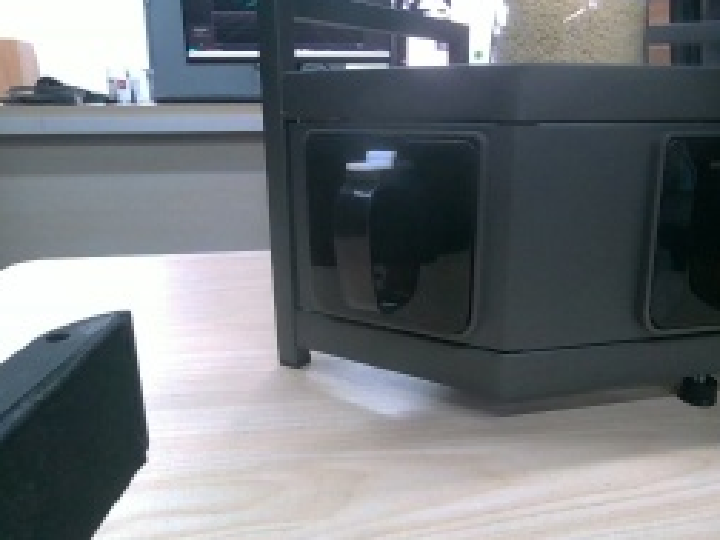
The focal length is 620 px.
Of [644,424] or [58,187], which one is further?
[58,187]

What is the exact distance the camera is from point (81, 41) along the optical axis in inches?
144.88

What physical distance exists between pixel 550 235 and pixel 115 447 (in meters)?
0.195

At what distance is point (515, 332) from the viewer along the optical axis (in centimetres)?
25.1

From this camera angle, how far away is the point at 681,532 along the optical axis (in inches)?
7.62

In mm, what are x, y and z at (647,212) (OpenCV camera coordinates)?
(118, -23, 254)

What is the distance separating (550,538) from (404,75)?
0.578ft

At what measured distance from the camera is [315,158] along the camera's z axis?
0.280m

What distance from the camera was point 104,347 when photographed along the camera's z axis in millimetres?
84

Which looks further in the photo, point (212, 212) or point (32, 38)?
point (32, 38)

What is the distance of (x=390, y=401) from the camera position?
0.295 m

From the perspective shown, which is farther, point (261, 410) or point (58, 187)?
point (58, 187)

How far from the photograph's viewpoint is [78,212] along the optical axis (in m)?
1.561

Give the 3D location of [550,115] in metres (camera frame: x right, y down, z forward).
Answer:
(0.071, -0.057, 0.232)

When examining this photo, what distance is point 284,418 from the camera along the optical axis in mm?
277

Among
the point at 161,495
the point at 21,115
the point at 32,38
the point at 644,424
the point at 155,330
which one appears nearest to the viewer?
the point at 161,495

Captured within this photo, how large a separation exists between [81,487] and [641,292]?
24.2 centimetres

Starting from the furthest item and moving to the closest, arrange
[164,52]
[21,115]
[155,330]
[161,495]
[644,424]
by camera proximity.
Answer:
[164,52]
[21,115]
[155,330]
[644,424]
[161,495]

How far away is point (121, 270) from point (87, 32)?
12.044ft

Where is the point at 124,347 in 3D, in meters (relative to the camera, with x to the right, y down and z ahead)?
(-0.034, 0.011, 0.090)

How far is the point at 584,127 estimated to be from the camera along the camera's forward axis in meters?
0.236

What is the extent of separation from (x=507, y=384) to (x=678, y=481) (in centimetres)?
7.2

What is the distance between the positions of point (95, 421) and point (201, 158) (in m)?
1.581
